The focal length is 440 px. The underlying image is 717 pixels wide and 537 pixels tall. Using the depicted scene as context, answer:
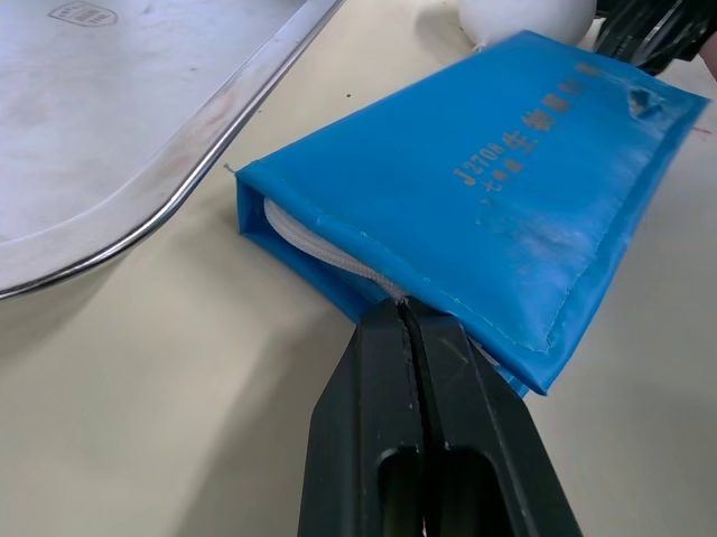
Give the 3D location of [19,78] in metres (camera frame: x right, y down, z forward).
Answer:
(-0.121, -0.067, 0.151)

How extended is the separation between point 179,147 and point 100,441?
0.087 metres

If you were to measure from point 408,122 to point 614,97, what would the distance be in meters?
0.093

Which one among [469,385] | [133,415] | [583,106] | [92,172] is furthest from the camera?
[583,106]

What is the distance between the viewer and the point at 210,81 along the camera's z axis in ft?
0.541

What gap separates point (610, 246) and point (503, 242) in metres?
0.032

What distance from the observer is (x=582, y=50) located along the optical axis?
189 mm

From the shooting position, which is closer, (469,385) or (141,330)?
(469,385)

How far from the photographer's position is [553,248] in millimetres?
106

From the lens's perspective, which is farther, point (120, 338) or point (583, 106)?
point (583, 106)

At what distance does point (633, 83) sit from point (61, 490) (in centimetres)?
22.4

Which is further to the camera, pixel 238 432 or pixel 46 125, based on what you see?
pixel 46 125

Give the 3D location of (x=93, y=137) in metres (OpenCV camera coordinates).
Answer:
(-0.085, -0.042, 0.136)

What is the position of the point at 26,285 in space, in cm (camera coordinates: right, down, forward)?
(-7.4, 0.4, 9.5)

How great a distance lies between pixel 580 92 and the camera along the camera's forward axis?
0.165 m

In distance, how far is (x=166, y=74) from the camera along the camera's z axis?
166mm

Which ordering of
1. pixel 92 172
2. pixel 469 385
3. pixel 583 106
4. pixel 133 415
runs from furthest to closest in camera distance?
pixel 583 106, pixel 92 172, pixel 133 415, pixel 469 385

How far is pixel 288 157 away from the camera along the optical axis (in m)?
0.108

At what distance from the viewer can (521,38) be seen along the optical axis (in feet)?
0.623

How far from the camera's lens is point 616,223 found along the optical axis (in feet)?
0.389

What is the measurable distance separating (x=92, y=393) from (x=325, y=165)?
72 mm

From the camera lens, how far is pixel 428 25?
0.796 feet

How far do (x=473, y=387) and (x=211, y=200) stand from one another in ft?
0.309
